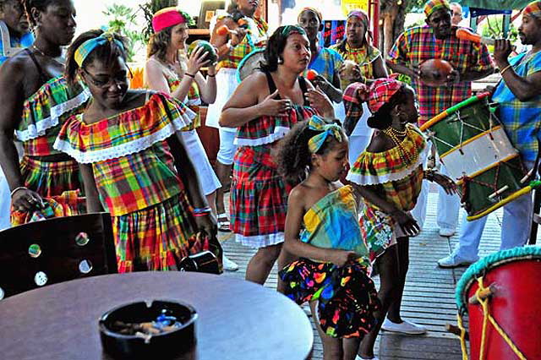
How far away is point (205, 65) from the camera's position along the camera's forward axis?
3363 mm

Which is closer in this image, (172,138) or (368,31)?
(172,138)

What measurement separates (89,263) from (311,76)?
1985mm

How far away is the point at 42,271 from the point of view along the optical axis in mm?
1910

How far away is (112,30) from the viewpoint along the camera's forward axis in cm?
238

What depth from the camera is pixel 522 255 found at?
1606 mm

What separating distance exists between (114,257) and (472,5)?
23.4 feet

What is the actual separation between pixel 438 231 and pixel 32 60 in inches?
138

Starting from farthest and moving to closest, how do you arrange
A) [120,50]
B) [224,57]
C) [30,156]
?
[224,57] → [30,156] → [120,50]

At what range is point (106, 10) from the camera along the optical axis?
14945 millimetres

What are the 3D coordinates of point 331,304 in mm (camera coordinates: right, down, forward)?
(236, 480, 2234)

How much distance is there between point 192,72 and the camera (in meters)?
3.41

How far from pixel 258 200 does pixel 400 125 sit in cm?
82

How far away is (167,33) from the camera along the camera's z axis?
3.69 metres

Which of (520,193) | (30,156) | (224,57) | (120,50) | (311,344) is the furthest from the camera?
(224,57)

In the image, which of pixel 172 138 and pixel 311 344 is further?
pixel 172 138

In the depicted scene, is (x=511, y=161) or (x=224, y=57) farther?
(x=224, y=57)

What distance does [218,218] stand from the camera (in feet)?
16.9

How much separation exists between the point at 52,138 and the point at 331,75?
7.23 ft

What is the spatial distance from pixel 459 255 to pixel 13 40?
127 inches

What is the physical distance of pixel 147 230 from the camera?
90.4 inches

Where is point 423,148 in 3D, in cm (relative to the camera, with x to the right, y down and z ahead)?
(76, -16, 287)

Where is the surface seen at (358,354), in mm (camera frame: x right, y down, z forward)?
(419, 829, 2758)
